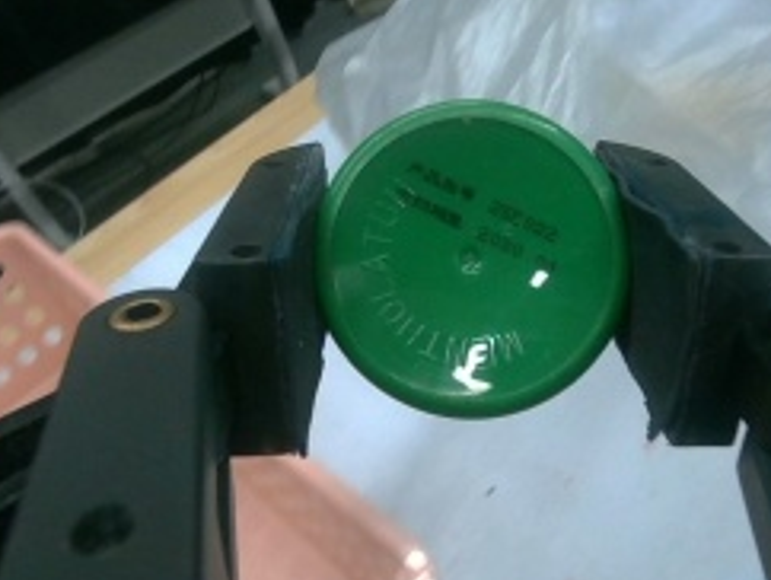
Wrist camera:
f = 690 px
[request] Determine whether the green-capped bottle near <473, 256> is wider than 30 millimeters.
[reply] Yep
